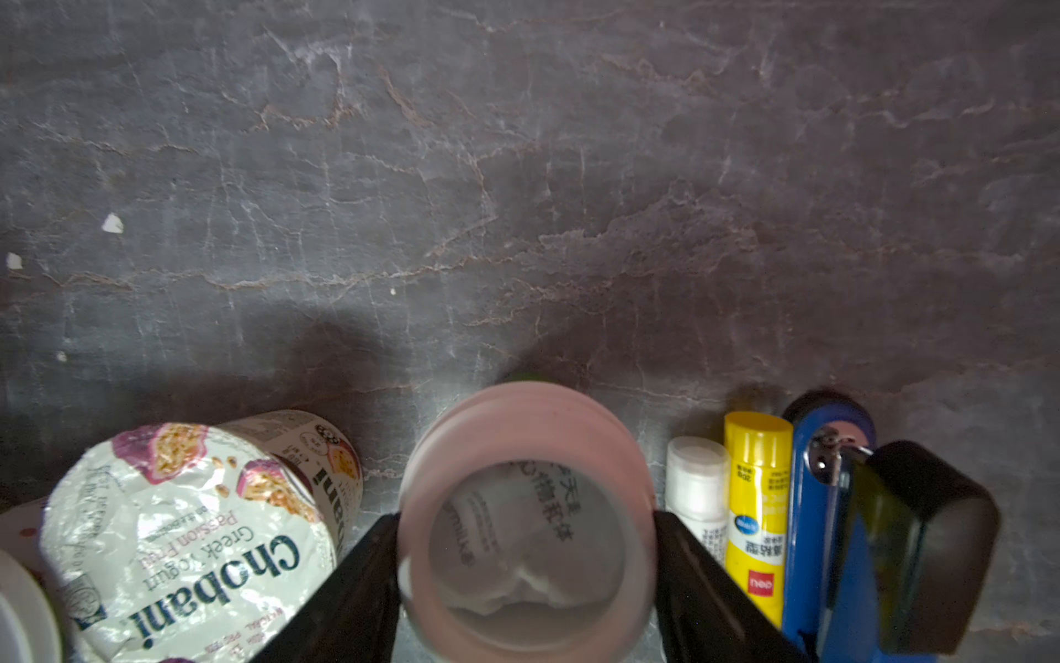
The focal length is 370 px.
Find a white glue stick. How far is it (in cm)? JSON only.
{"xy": [697, 488], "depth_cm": 15.5}
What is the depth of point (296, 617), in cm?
6.5
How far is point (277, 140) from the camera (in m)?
0.16
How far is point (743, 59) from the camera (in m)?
0.16
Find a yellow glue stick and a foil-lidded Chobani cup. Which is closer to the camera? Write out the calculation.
Yellow glue stick: at (757, 504), depth ≈ 15.4 cm
Foil-lidded Chobani cup: at (189, 546), depth ≈ 12.3 cm
Comparison: 12.3 < 15.4
Answer: foil-lidded Chobani cup
